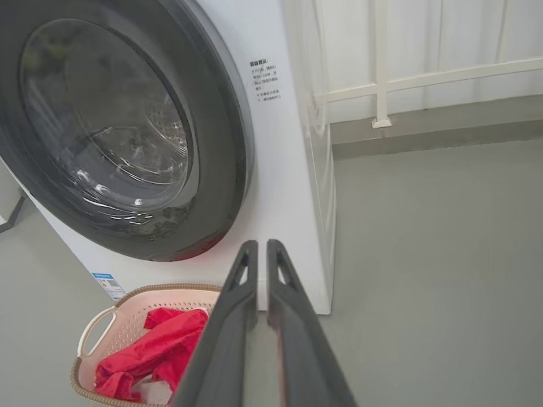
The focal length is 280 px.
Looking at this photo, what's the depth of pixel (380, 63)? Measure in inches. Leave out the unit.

36.4

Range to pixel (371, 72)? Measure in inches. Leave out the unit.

38.0

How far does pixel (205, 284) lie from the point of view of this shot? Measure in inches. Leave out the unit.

21.3

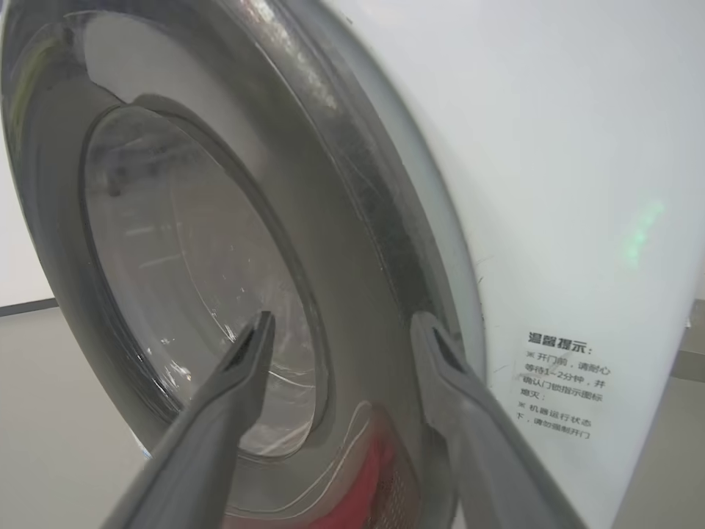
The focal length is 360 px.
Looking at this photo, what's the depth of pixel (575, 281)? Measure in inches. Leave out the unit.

5.0

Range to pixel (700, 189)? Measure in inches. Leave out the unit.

4.2

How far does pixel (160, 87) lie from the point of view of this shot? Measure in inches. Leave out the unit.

6.2

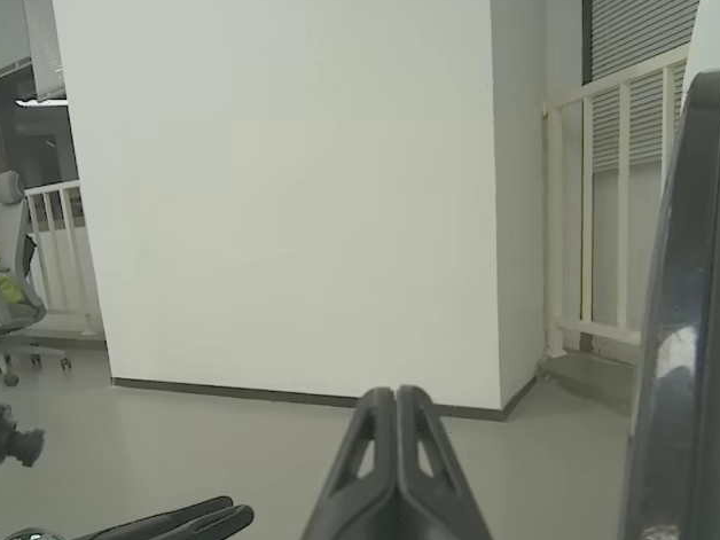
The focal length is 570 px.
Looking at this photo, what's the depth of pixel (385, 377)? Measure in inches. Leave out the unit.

63.8

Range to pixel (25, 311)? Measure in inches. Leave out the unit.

103.4

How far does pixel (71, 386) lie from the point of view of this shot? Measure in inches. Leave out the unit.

90.9

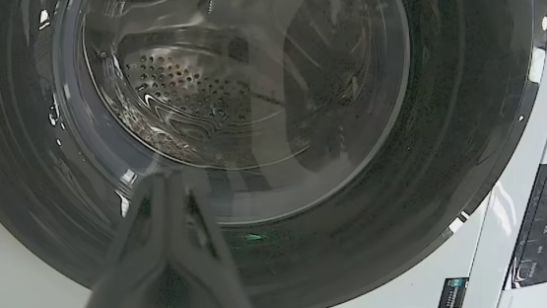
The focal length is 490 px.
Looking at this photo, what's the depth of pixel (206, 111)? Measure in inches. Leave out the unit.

16.0

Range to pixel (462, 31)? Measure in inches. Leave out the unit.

14.0

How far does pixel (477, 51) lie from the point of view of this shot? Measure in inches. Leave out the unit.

14.1

